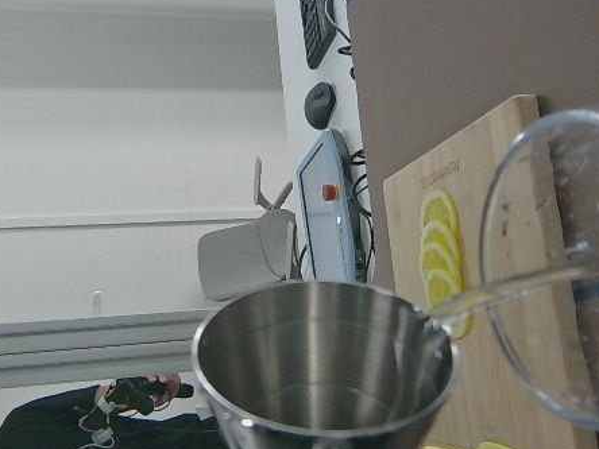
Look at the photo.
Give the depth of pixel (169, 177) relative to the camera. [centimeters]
263.3 cm.
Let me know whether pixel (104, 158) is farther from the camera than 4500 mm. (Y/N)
N.
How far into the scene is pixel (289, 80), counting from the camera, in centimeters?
144.3 cm.
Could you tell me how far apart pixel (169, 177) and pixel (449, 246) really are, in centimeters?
222.9 cm.
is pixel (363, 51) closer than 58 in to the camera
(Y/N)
Y.
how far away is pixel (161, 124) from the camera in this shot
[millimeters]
2669 mm.
